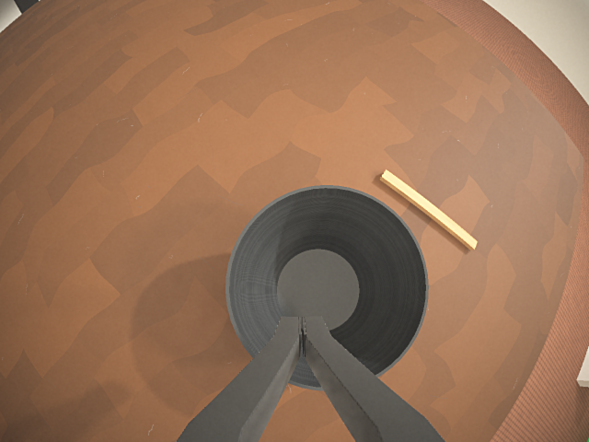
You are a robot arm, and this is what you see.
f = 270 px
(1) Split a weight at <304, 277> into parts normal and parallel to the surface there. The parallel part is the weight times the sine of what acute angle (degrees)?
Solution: ~0 degrees
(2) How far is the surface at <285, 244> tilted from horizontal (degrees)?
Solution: ~56 degrees
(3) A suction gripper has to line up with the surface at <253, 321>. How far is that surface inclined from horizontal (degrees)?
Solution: ~62 degrees
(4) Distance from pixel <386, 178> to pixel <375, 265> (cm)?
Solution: ~8cm
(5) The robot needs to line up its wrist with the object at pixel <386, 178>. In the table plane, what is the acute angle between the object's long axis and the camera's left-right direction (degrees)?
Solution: ~35 degrees
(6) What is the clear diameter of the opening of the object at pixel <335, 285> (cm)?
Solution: ~11cm
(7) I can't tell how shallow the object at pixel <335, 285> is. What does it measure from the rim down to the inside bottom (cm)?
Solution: ~5cm
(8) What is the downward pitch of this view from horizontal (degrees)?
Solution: ~72 degrees
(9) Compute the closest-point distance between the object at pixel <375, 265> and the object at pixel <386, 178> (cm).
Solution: ~6cm
